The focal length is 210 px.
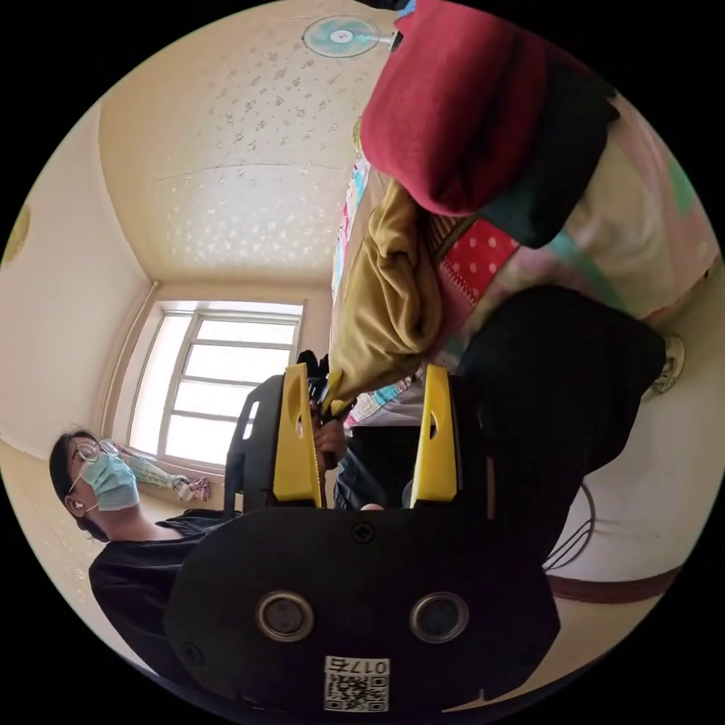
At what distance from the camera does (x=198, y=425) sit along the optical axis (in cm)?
171.8

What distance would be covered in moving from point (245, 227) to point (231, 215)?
180 mm

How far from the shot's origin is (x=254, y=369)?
2082 mm

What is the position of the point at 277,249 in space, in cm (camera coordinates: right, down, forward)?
(-81.8, -116.3, 175.0)

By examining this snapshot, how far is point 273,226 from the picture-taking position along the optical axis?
4.972ft

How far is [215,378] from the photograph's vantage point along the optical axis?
1.95 meters

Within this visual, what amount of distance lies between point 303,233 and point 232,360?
4.868 feet

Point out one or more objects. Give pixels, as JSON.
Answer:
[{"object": "red garment", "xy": [455, 106]}]

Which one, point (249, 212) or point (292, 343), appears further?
point (292, 343)

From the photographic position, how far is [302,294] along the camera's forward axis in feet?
7.30

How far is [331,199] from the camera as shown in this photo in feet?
4.33

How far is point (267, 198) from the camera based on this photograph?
1260 mm

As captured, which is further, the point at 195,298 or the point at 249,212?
the point at 195,298

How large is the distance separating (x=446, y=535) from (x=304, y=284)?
2512mm

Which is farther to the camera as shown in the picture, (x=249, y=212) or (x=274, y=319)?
(x=274, y=319)

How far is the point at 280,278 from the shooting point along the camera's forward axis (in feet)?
6.94

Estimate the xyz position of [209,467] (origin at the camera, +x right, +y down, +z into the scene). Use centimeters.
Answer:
(-143.3, 90.4, 155.7)

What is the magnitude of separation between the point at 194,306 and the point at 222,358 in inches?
31.10
